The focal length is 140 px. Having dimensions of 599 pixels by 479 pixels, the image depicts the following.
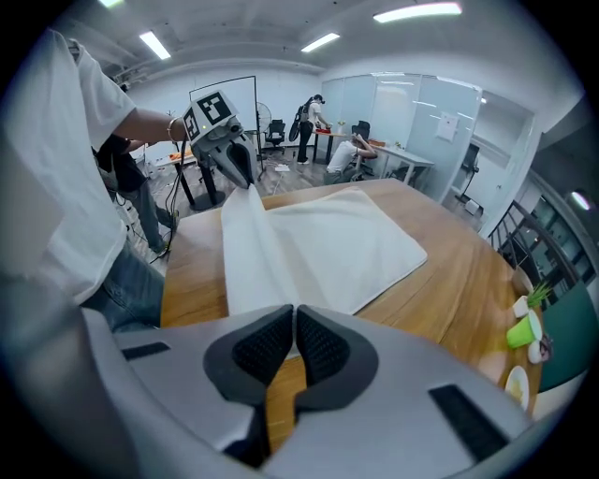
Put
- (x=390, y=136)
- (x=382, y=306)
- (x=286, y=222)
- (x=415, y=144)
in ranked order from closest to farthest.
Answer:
(x=382, y=306) → (x=286, y=222) → (x=415, y=144) → (x=390, y=136)

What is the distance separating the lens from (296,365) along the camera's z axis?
13.9cm

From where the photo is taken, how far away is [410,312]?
17.8 cm

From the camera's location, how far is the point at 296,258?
10.29 inches

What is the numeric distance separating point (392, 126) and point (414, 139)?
58.9 cm

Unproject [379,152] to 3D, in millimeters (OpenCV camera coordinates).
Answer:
(1910, -1936, 2721)

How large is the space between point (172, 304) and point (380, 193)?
692 millimetres

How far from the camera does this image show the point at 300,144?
3053 millimetres

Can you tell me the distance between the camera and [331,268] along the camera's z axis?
24.7cm

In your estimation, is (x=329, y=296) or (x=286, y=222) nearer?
(x=329, y=296)

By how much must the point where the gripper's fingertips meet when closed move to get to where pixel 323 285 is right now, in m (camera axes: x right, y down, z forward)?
(0.050, 0.028, 0.114)

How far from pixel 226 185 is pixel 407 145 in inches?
143.69

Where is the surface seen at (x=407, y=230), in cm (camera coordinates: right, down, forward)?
(30.7, -1.6, 33.3)

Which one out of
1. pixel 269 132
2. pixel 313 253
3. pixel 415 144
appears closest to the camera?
pixel 313 253

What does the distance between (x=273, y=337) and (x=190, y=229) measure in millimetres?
365

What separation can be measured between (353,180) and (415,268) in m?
1.87

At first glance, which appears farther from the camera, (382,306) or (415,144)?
(415,144)

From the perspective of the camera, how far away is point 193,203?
1826 mm

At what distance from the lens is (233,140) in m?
0.24

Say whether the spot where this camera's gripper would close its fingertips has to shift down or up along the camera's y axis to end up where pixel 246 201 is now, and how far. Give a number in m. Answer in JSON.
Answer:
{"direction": "up", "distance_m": 0.121}

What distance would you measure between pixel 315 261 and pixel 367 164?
3838mm

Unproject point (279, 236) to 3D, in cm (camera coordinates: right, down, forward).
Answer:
(-3.9, 0.0, 30.5)

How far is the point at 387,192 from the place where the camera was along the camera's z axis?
0.51 m

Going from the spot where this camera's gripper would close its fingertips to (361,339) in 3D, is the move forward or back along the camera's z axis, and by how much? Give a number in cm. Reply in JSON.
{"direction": "back", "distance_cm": 4.9}

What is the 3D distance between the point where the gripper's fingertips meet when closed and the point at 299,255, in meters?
0.16

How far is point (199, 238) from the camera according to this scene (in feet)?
0.98
